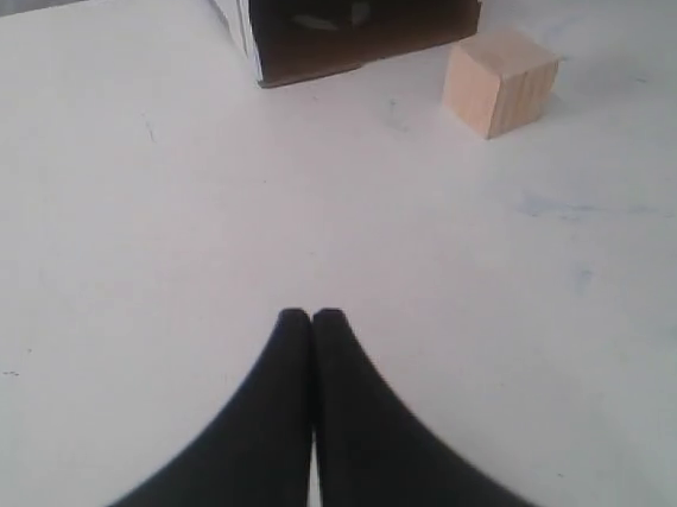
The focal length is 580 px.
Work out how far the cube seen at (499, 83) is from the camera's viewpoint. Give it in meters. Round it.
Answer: Maybe 0.45 meters.
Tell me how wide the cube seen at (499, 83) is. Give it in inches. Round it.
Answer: About 4 inches across.
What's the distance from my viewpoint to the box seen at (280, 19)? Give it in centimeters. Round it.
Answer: It's 52 centimeters away.
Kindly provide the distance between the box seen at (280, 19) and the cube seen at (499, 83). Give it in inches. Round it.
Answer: 8 inches or so.
